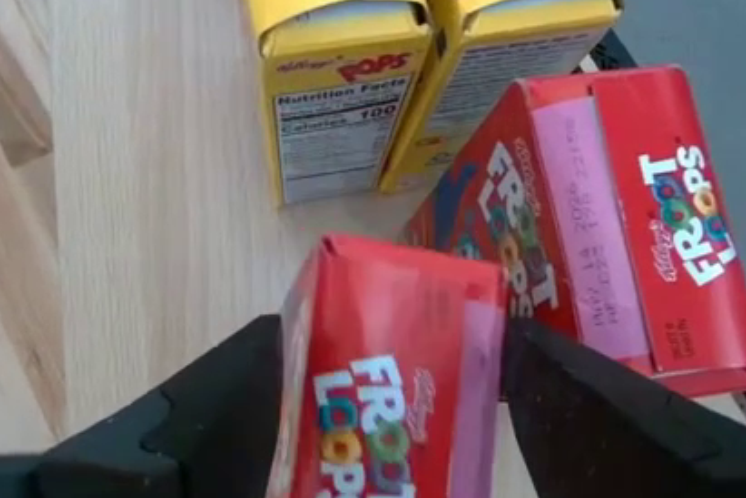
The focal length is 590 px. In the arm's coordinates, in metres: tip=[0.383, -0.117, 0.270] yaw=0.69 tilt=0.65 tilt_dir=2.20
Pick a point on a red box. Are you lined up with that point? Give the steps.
Red box: at (392, 313)
Where the gripper would land if it went straight down: (397, 342)
Offset right in the image: about -0.001 m
Offset up in the image: about 0.005 m
Image right, in the arm's axes = (cos(yaw), sin(yaw)) = (cos(0.69), sin(0.69)) = (0.771, 0.637)
Image up, in the arm's axes = (-sin(yaw), cos(yaw)) = (-0.637, 0.771)
Move = offset right * image right + offset up * image up = -0.001 * (0.771, 0.637) + 0.005 * (-0.637, 0.771) = (-0.004, 0.003) m
Target = tip + move = (0.383, -0.117) + (-0.004, 0.003) = (0.379, -0.114) m
Distance to move = sqrt((-0.004)^2 + 0.003^2) = 0.005 m
Lined up (within 0.02 m)? 0.005 < 0.02, so yes
